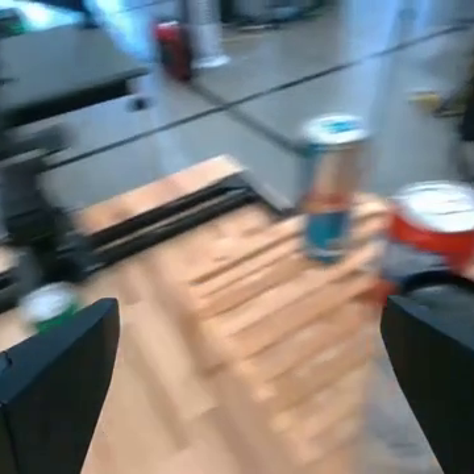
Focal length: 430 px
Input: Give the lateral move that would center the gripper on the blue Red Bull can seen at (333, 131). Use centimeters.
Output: That's 8.6 centimeters to the right.
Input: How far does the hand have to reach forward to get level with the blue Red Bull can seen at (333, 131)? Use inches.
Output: 10.5 inches forward.
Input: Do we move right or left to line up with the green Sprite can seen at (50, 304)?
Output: Left, I think.
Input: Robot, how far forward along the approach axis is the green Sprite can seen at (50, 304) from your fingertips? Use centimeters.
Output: 33.5 centimeters forward.
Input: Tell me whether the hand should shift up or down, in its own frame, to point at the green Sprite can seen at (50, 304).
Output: It's down in the gripper's frame.
